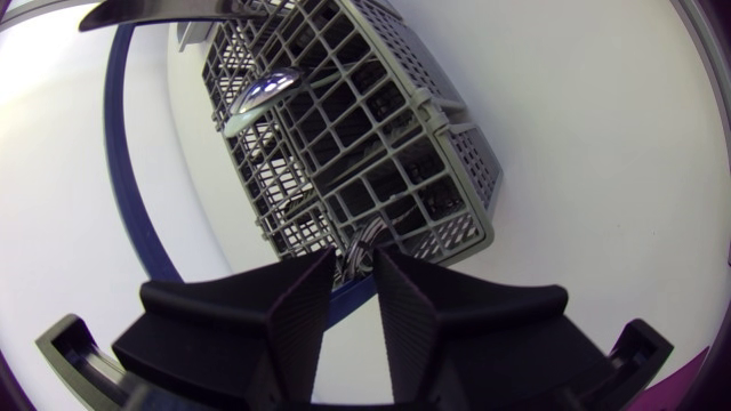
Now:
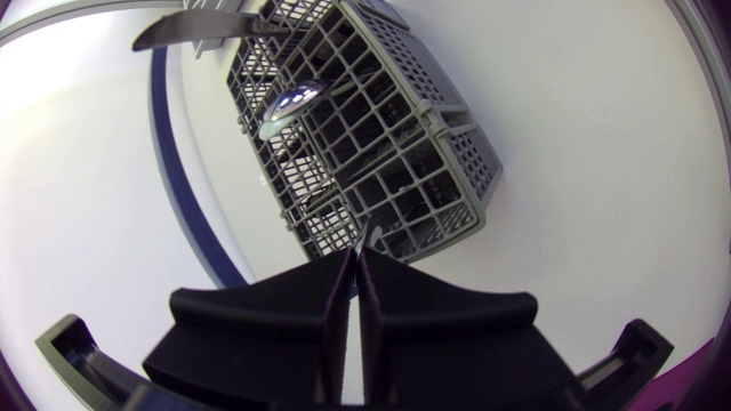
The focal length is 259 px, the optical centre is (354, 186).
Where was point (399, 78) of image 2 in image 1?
[390, 62]
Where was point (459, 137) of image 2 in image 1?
[459, 136]
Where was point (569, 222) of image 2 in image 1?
[571, 232]
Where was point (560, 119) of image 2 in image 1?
[565, 121]
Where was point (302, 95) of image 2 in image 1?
[276, 84]
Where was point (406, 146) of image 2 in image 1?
[398, 145]
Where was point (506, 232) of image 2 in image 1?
[504, 242]
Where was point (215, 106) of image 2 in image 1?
[197, 103]
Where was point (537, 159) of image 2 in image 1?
[540, 164]
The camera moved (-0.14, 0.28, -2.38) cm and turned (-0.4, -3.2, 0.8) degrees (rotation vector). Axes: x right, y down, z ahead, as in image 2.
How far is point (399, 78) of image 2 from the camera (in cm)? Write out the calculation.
Match in image 1: (390, 62)
Lens distortion: too large to triangulate
Depth by eye ≈ 12.2 cm
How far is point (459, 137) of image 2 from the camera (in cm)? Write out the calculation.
Match in image 1: (459, 136)
Lens distortion: too large to triangulate
Depth by eye ≈ 14.9 cm
